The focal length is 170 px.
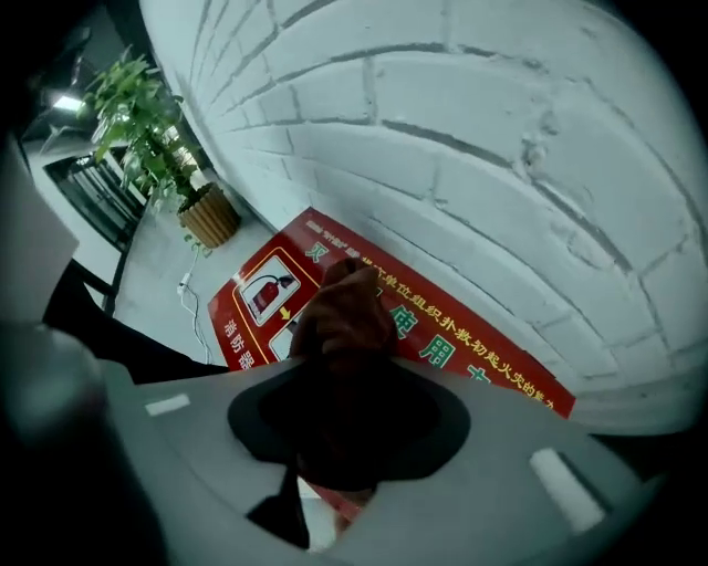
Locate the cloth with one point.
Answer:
(345, 312)

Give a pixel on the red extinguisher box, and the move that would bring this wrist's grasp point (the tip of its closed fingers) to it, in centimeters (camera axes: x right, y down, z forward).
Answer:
[470, 352], offset (8.8, -0.3, -0.9)

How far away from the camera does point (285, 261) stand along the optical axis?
6.52 inches

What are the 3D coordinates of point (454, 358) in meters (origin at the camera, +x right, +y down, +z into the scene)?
(0.068, 0.054, 0.099)

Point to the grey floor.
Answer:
(149,276)

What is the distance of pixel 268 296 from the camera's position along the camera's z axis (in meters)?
0.15

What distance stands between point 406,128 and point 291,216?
0.47 metres

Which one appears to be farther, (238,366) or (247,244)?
(247,244)

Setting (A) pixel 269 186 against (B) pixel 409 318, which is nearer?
(B) pixel 409 318

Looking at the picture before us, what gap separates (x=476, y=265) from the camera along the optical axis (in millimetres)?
144

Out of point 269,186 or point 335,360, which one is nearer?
point 335,360

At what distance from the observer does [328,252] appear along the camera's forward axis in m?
0.16

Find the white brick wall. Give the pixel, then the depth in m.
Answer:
[475,145], 0.077 m

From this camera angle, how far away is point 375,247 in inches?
5.94

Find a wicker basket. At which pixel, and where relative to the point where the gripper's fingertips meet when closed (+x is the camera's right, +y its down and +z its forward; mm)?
(210, 218), offset (-980, -478, 788)

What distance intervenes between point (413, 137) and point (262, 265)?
18.8 centimetres

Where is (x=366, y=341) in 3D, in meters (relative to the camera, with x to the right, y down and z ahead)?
(0.007, 0.036, 0.096)

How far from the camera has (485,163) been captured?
3.17 inches

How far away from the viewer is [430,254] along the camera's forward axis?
0.609 ft

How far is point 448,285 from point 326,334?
17.0cm

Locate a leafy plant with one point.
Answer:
(143, 116)

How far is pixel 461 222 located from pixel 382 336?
4.65 inches

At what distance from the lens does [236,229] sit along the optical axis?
110.4 cm
